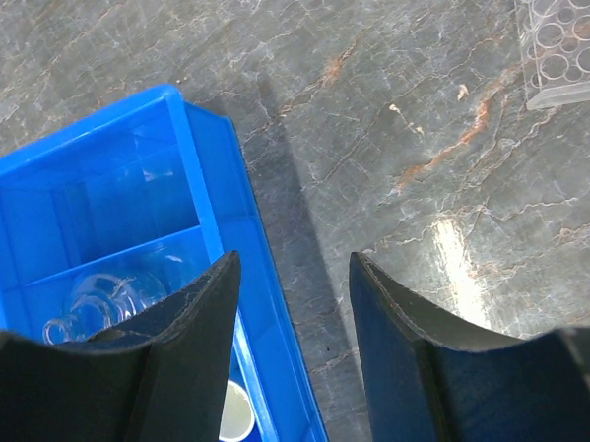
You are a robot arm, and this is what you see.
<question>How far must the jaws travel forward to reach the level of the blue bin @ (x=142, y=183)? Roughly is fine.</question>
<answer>About 16 cm</answer>
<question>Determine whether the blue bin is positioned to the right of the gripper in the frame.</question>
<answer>Nope</answer>
